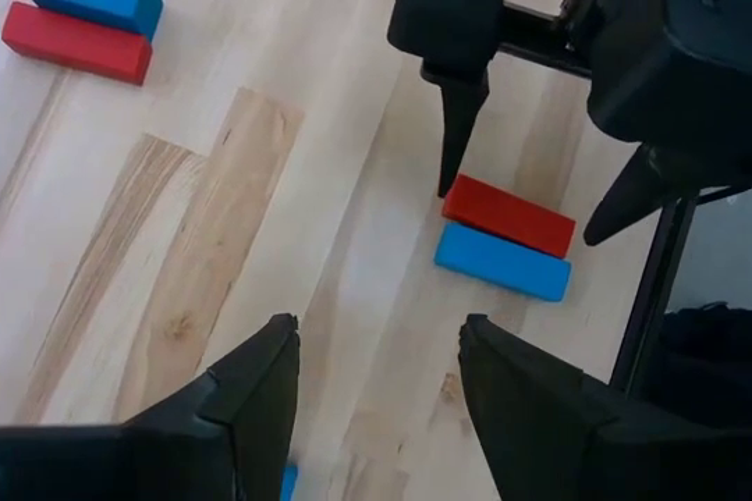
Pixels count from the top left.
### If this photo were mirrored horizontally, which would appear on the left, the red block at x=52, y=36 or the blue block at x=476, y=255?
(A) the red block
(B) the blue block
B

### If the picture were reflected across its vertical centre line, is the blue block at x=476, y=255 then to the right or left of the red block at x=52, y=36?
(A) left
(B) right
A

